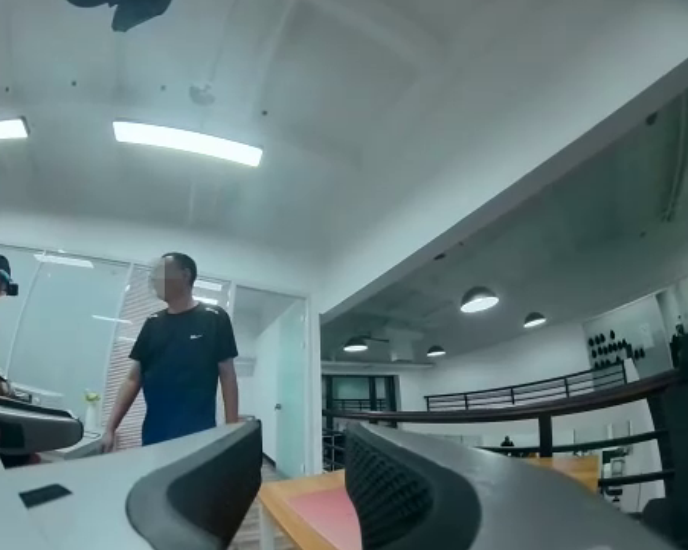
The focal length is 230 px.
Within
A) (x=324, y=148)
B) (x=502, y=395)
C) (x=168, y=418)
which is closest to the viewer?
(x=168, y=418)

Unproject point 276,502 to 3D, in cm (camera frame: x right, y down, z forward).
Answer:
(-19.4, 74.6, 51.8)

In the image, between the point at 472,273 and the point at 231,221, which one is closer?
the point at 231,221

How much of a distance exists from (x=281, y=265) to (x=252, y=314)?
0.87m

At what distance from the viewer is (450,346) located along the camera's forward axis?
6.41 meters

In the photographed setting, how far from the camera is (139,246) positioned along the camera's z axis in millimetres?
1976

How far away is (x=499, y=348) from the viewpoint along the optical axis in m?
5.48

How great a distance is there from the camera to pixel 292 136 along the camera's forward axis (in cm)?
244.8

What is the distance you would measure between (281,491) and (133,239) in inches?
111.23

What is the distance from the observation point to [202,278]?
2234 millimetres

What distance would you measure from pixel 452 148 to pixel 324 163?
1480 millimetres

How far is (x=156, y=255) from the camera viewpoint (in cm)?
204.9

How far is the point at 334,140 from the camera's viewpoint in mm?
2585

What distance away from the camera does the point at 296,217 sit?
125.27 inches

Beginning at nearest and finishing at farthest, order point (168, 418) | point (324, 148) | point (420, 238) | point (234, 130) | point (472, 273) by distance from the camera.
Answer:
point (168, 418) < point (420, 238) < point (234, 130) < point (324, 148) < point (472, 273)

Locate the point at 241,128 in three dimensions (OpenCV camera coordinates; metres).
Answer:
(-1.065, -1.679, 2.248)

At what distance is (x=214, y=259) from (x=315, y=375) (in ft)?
5.92

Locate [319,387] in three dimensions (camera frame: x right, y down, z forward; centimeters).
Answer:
(-25.2, 128.2, 241.3)

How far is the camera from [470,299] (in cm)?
296.3

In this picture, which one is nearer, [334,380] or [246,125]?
[246,125]

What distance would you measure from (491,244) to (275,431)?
14.730ft

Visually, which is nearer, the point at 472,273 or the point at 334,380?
the point at 472,273

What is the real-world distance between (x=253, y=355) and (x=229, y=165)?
3.23 metres
